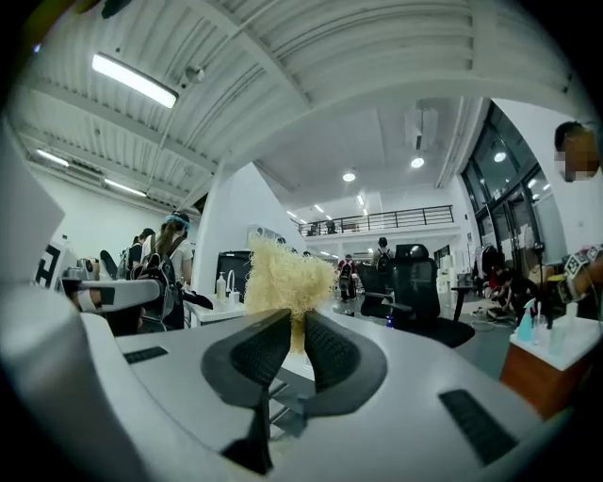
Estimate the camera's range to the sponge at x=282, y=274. 0.10 meters, roughly.
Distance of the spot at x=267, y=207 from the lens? I'd say 3.79 meters.
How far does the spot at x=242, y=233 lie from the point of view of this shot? Around 3.02 meters.
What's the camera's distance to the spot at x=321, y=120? Around 1.18 meters.
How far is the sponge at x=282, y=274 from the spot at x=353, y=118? Roughly 5.13 meters in a straight line.
